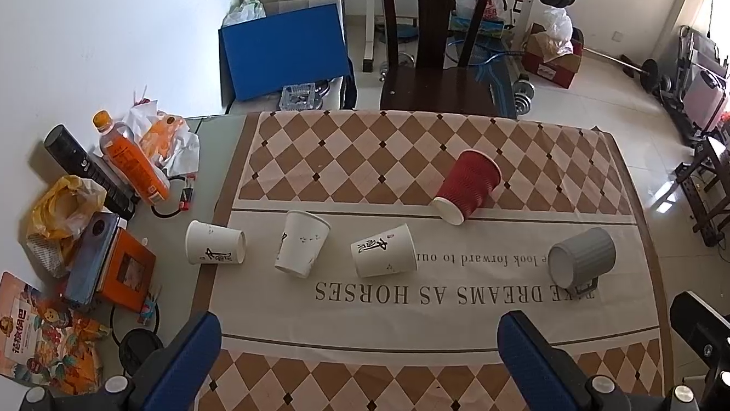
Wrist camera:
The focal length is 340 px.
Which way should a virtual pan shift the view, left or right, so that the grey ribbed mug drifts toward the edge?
Left
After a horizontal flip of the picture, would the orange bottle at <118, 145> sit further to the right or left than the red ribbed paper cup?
Right
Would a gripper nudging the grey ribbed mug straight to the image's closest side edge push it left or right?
Right
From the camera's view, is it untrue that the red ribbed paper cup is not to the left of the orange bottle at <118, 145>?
No
